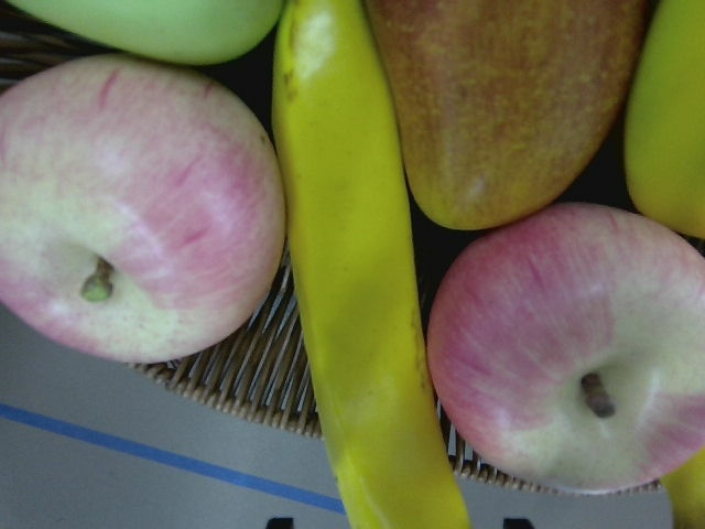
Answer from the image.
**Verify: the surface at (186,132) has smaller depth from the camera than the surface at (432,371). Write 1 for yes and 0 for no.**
1

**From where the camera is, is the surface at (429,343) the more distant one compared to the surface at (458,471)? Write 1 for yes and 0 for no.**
0

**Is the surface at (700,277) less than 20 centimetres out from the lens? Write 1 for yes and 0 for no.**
1

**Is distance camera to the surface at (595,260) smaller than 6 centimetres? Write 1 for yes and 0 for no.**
0

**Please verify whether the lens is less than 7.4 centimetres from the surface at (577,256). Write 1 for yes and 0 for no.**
0

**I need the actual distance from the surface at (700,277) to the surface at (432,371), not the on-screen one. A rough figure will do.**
My estimate is 7 centimetres.

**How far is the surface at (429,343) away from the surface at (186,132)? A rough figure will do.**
Roughly 9 centimetres in a straight line.

